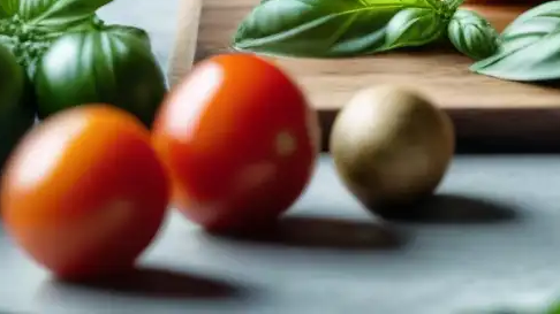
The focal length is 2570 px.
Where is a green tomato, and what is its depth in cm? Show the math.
Pixel: (99, 73)
Opposite edges: (33, 73), (163, 71)
Span in pixels = √((163 - 33)² + (73 - 71)²) = 130 px
Actual span ≈ 3.5 cm
Depth = focal length × actual span / span in pixels = 2570 × 3.5 / 130 = 69.2 cm
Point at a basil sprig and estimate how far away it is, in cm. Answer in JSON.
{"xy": [428, 17], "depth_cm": 78.3}
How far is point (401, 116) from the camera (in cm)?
67.5
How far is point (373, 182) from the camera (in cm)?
67.6
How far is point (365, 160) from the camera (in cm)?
67.5
